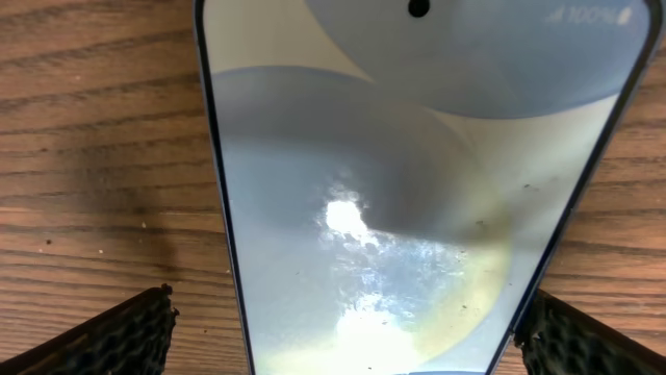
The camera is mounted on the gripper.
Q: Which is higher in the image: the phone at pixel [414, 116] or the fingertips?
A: The phone at pixel [414, 116].
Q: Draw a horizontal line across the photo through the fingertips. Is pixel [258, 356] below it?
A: Yes.
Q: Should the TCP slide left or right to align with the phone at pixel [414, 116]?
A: Right.
